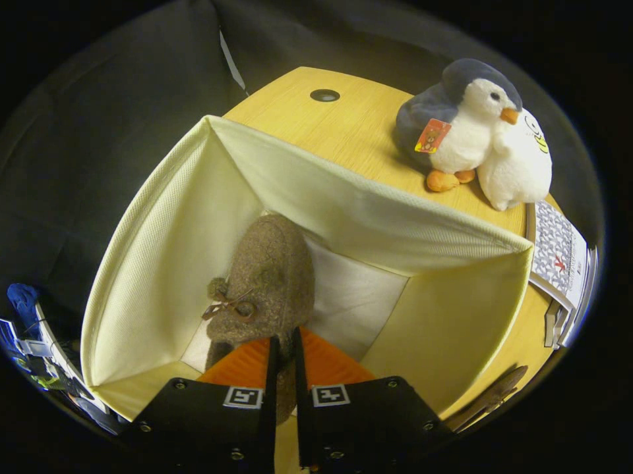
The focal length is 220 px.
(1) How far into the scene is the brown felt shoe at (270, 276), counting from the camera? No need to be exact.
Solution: 140 mm
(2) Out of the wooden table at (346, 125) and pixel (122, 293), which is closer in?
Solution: Pixel (122, 293)
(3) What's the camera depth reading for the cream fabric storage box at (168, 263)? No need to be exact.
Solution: 120 mm
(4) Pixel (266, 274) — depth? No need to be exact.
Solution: 140 mm
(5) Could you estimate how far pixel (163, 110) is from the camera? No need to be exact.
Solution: 413 mm
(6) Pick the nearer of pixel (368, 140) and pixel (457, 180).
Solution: Pixel (457, 180)
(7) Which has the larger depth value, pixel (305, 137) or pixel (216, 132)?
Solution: Pixel (305, 137)
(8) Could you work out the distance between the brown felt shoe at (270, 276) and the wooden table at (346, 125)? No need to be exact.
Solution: 299 mm
